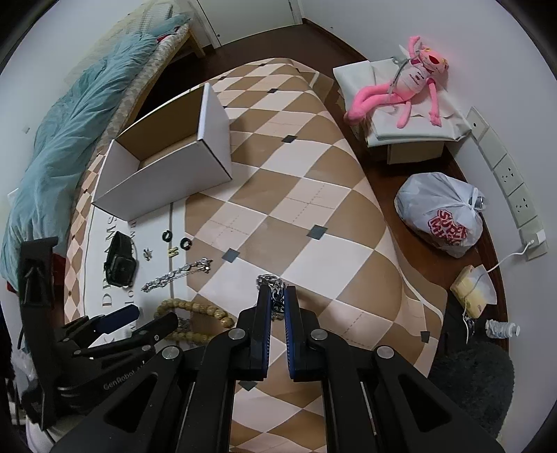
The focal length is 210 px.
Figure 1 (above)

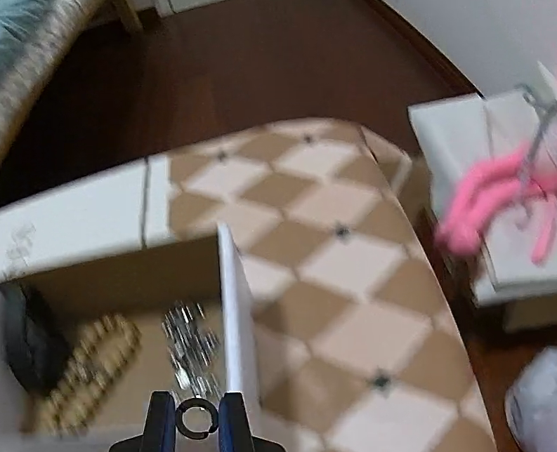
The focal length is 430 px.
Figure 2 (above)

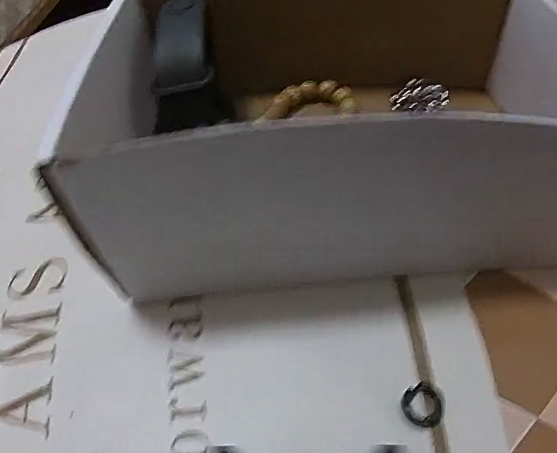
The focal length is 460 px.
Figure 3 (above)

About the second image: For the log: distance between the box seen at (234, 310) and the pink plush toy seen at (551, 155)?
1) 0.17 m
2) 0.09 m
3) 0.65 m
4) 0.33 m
3) 0.65 m
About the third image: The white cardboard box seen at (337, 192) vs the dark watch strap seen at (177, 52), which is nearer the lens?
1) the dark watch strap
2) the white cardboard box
2) the white cardboard box
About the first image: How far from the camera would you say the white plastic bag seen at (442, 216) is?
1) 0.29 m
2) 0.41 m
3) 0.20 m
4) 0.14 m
2) 0.41 m
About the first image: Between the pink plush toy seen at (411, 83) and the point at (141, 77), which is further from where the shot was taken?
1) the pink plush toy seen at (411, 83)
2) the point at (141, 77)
2) the point at (141, 77)
